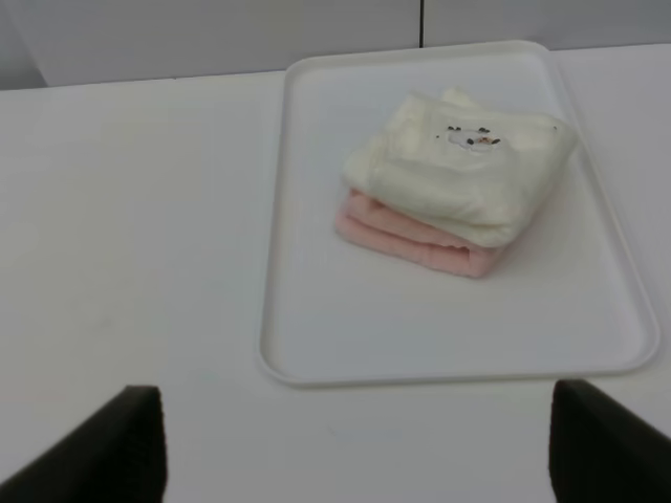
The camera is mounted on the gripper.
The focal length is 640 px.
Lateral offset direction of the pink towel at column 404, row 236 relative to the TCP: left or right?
right
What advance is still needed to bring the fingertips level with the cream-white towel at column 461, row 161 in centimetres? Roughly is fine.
33
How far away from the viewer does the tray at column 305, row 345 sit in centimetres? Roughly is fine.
44
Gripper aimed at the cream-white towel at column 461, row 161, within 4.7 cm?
no
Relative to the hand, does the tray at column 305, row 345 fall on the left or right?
left
